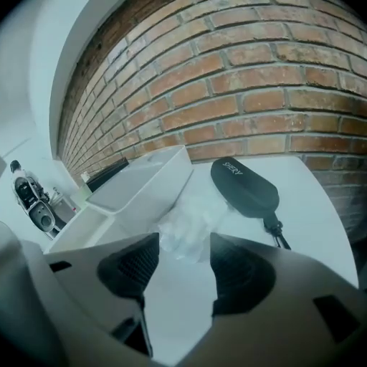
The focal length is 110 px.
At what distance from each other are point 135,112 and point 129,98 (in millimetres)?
60

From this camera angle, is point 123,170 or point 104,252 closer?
point 104,252

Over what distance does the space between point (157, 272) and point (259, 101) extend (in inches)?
15.34

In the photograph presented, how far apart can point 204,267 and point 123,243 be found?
0.105 m

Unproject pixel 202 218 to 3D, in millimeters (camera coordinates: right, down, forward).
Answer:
(32, 61, 178)

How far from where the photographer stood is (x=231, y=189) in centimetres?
15.2

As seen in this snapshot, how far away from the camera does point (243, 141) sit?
26.2 centimetres

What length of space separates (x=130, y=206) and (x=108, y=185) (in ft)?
0.544

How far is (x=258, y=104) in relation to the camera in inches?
7.47

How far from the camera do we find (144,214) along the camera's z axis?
0.161 meters

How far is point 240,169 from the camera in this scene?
161 mm

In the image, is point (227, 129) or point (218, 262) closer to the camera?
point (218, 262)

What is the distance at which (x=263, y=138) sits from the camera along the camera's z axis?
0.232m

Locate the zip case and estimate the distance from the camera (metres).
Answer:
(247, 188), 0.129 metres

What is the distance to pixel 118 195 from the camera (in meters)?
0.170

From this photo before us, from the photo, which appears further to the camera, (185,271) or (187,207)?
(187,207)

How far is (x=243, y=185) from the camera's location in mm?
135

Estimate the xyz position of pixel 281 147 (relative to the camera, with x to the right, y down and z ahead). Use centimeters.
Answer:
(26.5, -9.7, 22.0)
